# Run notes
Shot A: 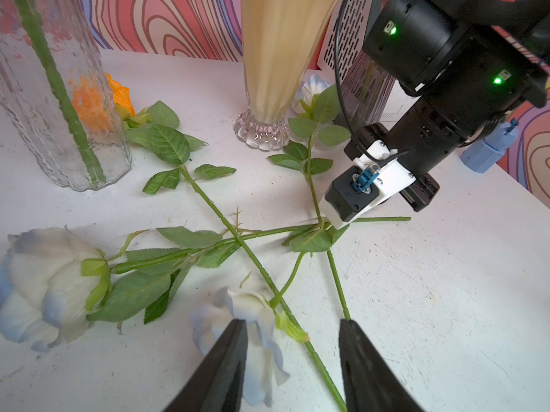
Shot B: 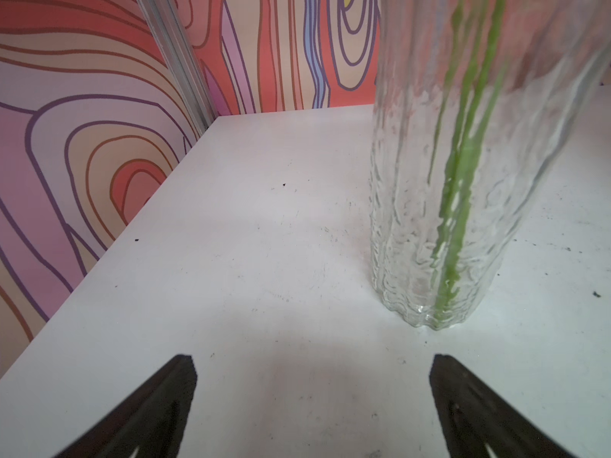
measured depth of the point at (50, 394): 181 mm
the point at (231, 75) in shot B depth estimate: 432 mm
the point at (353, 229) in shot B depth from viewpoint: 230 mm
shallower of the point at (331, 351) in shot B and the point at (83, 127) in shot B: the point at (331, 351) in shot B
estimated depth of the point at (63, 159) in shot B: 272 mm
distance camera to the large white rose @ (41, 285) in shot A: 150 mm
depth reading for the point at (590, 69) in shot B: 70 mm
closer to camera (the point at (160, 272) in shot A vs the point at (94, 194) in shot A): the point at (160, 272) in shot A
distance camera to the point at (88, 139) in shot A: 225 mm
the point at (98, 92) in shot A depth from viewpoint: 213 mm
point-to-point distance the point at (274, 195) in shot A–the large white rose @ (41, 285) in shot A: 220 mm
